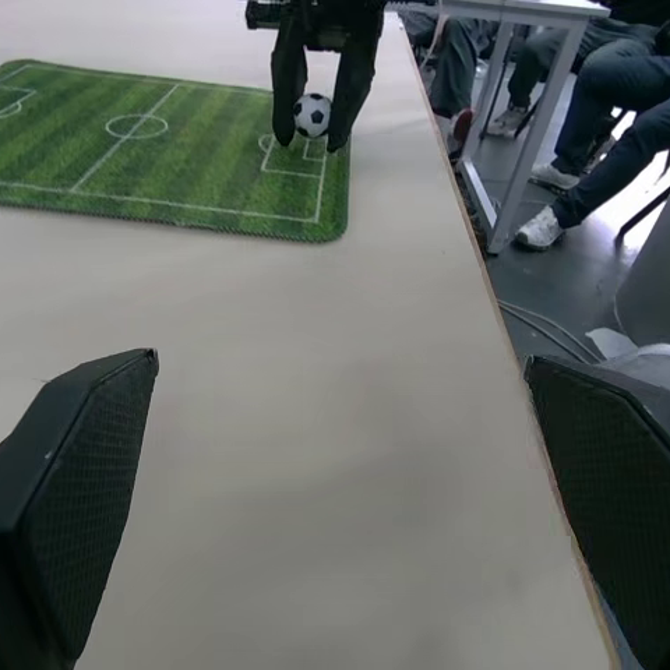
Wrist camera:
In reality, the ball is 1.9 cm wide.
